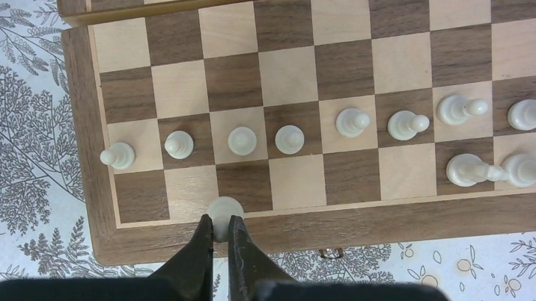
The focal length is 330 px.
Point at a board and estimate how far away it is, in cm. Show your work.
Location: (260, 65)
Edges: (78, 141), (509, 107)
Span in pixels = √((509 - 78)² + (141 - 107)²) = 432 px
Real span ≈ 24.2 cm
Depth = focal length · real span / span in pixels = 330 · 24.2 / 432 = 18.5 cm
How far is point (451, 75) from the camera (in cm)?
17.3
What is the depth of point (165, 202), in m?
0.193
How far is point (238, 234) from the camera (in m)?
0.113
